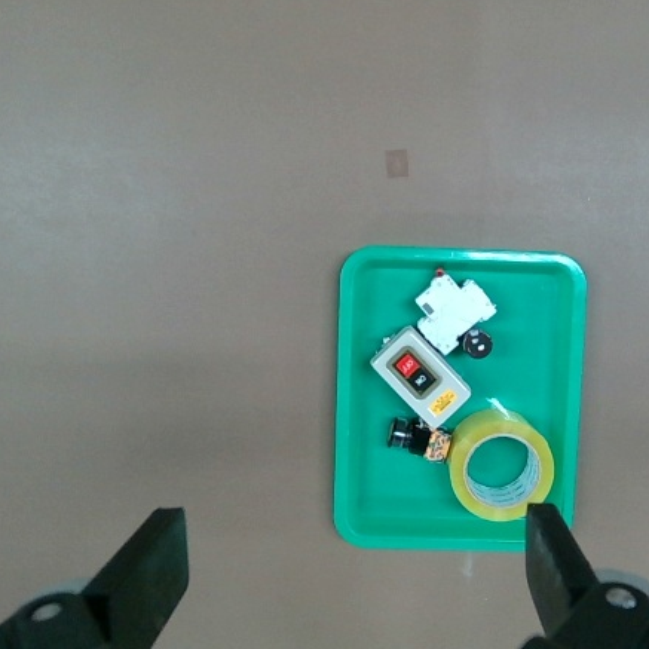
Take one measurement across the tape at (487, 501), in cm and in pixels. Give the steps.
True span ~ 10.8 cm
Edge pixels: (457, 495), (539, 433)
Apparent span = sqrt((539 - 457)**2 + (495 - 433)**2) = 103 px
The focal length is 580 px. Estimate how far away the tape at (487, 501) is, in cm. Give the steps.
Depth = focal length * true span / apparent span = 580 * 10.8 / 103 = 60.8 cm
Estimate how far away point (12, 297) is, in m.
0.634
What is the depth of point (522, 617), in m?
0.671
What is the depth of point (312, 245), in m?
0.633
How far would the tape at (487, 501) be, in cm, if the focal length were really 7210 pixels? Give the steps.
Depth = focal length * true span / apparent span = 7210 * 10.8 / 103 = 756.0 cm
